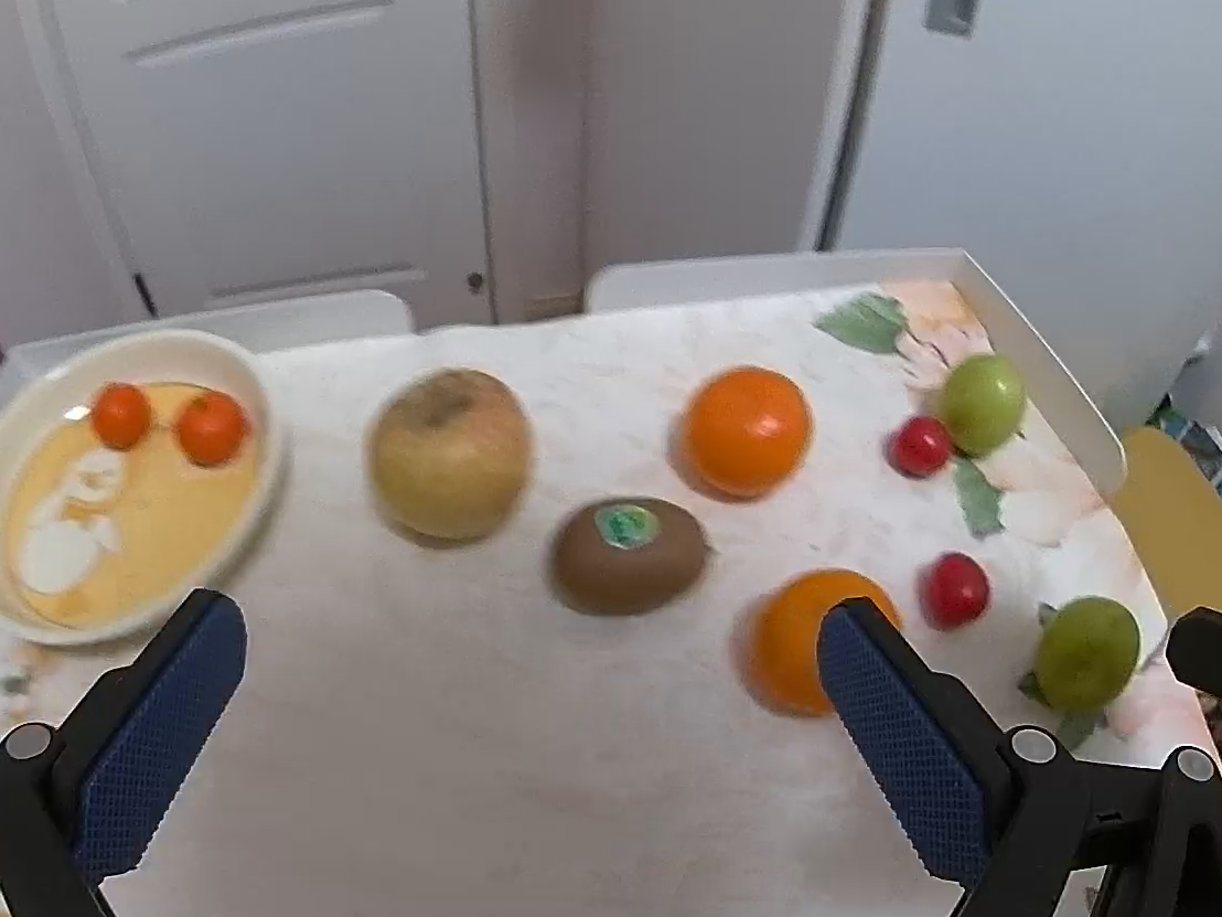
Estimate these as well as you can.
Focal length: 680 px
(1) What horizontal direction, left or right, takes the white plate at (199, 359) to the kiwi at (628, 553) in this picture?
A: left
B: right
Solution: B: right
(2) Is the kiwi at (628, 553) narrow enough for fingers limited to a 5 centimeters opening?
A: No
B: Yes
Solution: A: No
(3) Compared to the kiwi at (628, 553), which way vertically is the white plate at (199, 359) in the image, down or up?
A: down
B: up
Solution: B: up
